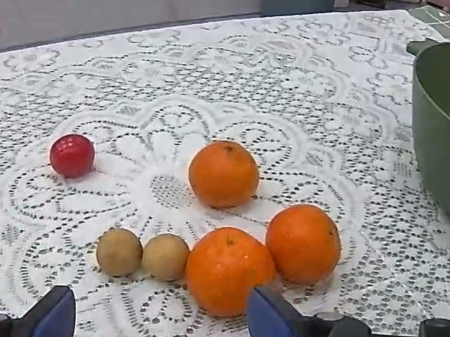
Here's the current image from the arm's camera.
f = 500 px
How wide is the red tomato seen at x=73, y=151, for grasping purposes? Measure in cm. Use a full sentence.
Side to side, the width of the red tomato seen at x=73, y=151 is about 3.1 cm.
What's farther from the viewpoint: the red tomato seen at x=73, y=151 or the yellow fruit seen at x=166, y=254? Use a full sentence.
Of the red tomato seen at x=73, y=151 and the yellow fruit seen at x=166, y=254, the one farther from the camera is the red tomato.
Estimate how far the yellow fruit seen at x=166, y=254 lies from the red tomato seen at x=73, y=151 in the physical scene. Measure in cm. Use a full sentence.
The straight-line distance between the red tomato seen at x=73, y=151 and the yellow fruit seen at x=166, y=254 is 11.5 cm.
